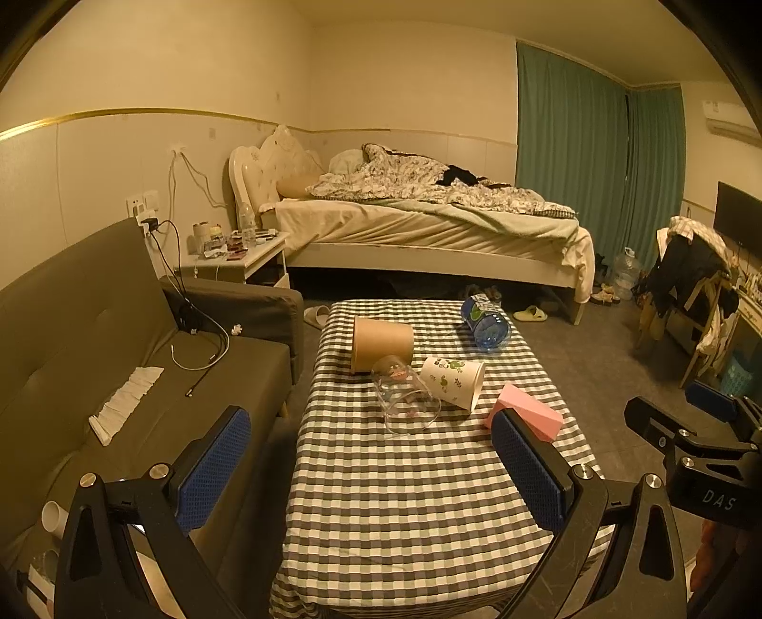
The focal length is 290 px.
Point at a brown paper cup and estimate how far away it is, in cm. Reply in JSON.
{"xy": [381, 344], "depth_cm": 41.6}
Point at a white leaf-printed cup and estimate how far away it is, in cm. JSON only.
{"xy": [452, 381], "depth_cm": 37.0}
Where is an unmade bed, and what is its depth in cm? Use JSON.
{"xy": [428, 224], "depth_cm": 142.6}
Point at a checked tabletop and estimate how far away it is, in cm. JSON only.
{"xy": [428, 486], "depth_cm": 29.2}
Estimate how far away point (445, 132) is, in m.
2.350
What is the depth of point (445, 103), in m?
2.183
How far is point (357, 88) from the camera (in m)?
2.192
